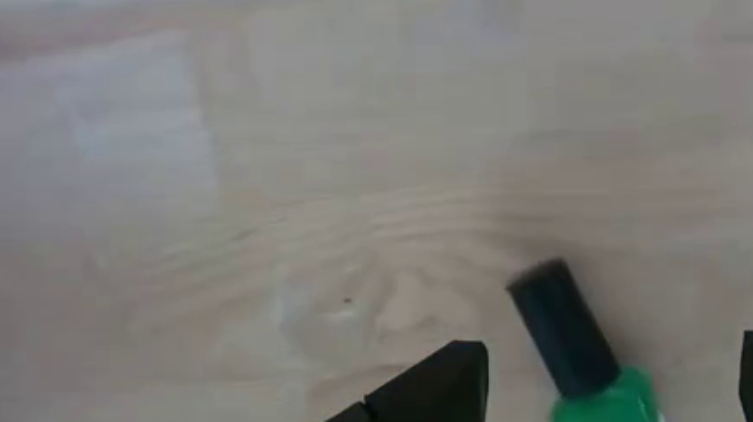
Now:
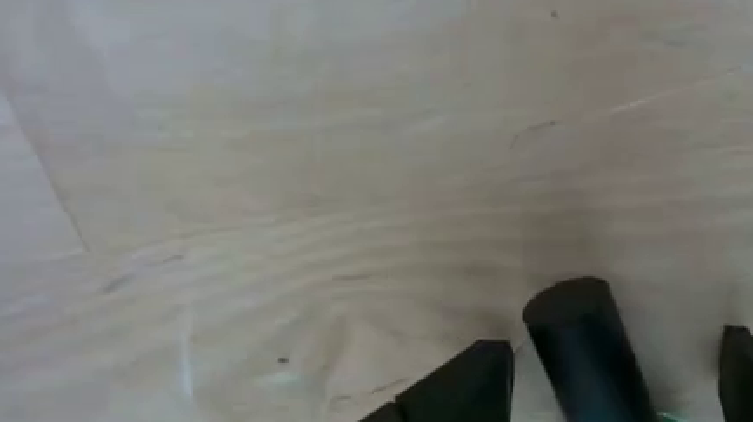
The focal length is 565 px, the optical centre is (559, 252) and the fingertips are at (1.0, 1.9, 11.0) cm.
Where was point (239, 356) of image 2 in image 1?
[317, 296]
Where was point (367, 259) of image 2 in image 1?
[414, 226]
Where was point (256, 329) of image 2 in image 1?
[332, 275]
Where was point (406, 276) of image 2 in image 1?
[439, 240]
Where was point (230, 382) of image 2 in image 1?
[309, 316]
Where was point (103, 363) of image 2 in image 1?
[224, 296]
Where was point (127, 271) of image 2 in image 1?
[252, 226]
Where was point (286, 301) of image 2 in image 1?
[355, 254]
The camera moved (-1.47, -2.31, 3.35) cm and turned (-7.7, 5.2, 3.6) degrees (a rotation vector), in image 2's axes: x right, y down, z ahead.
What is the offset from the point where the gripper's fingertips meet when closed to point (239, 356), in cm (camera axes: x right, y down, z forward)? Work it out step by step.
Same point in image 1: (317, 296)
Lens distortion: small
Corrected for the turn = (317, 296) rotated by (7.7, -5.2, -3.6) degrees = (256, 238)
Parallax in y = 238 - 356 = -118 px
Pixels from centre = 238 - 252 = -14 px
Depth = (focal length · move down - pixels from centre · move ahead) / parallax = (565 · (-2.31) - (-14) · 3.35) / (-118) = (-1305.15 - (-46.9)) / (-118) = -1258.25 / (-118) = 10.7 cm
Right of the camera = (x - centre x) · depth / focal length = (239 - 559) · 10.7 / 565 = -6.1 cm
Down from the camera = (y - centre y) · depth / focal length = (356 - 252) · 10.7 / 565 = 2.0 cm
Offset = (right, down, depth) - fingertips = (-6.1, 2.0, 10.7) - (1.0, 1.9, 11.0) = (-7.1, 0.1, -0.3) cm
Is that point where the fingertips would close? no
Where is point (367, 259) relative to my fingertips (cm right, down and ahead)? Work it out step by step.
Same point in image 1: (414, 226)
Lens distortion: small
Corrected for the turn = (414, 226) rotated by (7.7, -5.2, -3.6) degrees = (351, 158)
Parallax in y = 158 - 259 = -101 px
Pixels from centre = 158 - 252 = -94 px
Depth = (focal length · move down - pixels from centre · move ahead) / parallax = (565 · (-2.31) - (-94) · 3.35) / (-101) = (-1305.15 - (-314.9)) / (-101) = -990.25 / (-101) = 9.8 cm
Right of the camera = (x - centre x) · depth / focal length = (367 - 559) · 9.8 / 565 = -3.3 cm
Down from the camera = (y - centre y) · depth / focal length = (259 - 252) · 9.8 / 565 = 0.1 cm
Offset = (right, down, depth) - fingertips = (-3.3, 0.1, 9.8) - (1.0, 1.9, 11.0) = (-4.3, -1.8, -1.2) cm
Is that point where the fingertips would close? no
